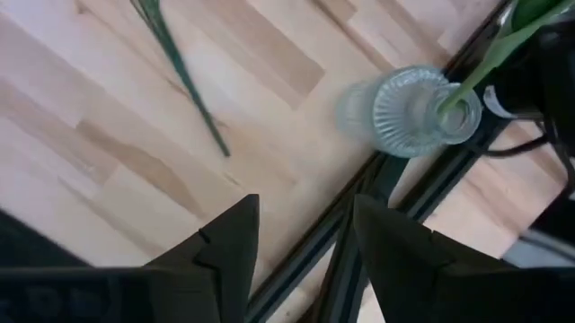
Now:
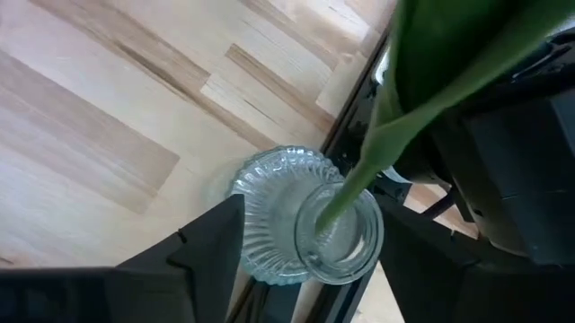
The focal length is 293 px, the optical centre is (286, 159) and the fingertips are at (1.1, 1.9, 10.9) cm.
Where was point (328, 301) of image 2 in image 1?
[428, 182]
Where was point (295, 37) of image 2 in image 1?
out of view
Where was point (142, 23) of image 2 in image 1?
out of view
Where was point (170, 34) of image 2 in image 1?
out of view
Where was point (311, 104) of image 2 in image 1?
[433, 41]
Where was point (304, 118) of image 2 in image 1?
[424, 53]
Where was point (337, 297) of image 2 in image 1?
[436, 180]
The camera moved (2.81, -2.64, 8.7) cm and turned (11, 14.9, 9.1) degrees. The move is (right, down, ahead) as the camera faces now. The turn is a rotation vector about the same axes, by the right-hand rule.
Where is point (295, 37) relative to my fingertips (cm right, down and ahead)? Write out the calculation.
Same point in image 1: out of view, so can't triangulate
Estimated depth ~ 23.1 cm
Right of the camera = (x - centre x) * depth / focal length = (295 - 286) * 23.1 / 293 = 0.7 cm
Down from the camera = (y - centre y) * depth / focal length = (37 - 159) * 23.1 / 293 = -9.6 cm
From the fingertips = (right, down, depth) - fingertips = (0.7, -9.6, 23.1) - (1.1, 1.9, 10.9) = (-0.4, -11.5, 12.2) cm
Would closing now pinch that exact spot? no
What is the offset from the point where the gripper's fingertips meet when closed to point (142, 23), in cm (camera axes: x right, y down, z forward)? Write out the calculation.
Same point in image 1: out of view, so can't triangulate
Estimated depth ~ 19.8 cm
Right of the camera = (x - centre x) * depth / focal length = (142 - 286) * 19.8 / 293 = -9.7 cm
Down from the camera = (y - centre y) * depth / focal length = (23 - 159) * 19.8 / 293 = -9.2 cm
From the fingertips = (right, down, depth) - fingertips = (-9.7, -9.2, 19.8) - (1.1, 1.9, 10.9) = (-10.8, -11.1, 8.9) cm
Would closing now pinch that exact spot? no
